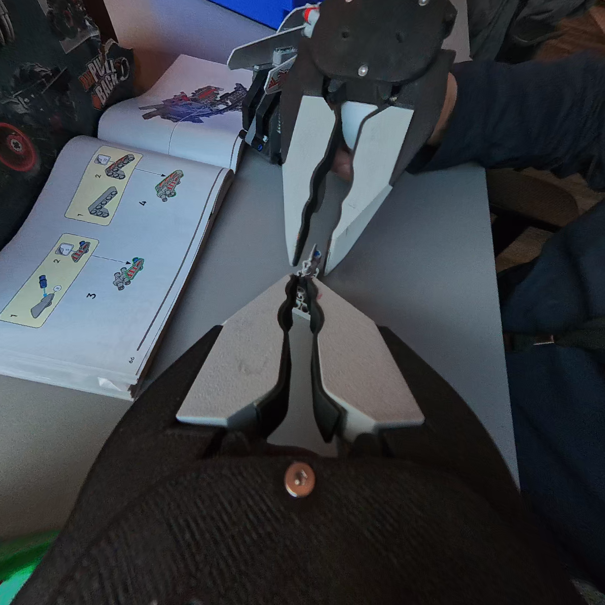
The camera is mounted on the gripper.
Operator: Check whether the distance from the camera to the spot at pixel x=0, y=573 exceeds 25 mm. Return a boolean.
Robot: True
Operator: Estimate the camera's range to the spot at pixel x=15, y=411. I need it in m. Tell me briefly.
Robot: Looking through the camera, the spot at pixel x=15, y=411 is about 0.138 m away.
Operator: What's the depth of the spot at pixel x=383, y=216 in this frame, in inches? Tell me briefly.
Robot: The distance between the lens and the spot at pixel x=383, y=216 is 9.4 in.
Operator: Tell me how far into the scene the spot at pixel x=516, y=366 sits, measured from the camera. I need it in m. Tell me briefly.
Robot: The camera is separated from the spot at pixel x=516, y=366 by 0.249 m.
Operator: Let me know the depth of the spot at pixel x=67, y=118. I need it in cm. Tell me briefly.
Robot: The spot at pixel x=67, y=118 has a depth from the camera of 19.9 cm.
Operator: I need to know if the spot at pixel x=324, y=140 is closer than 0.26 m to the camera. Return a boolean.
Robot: True
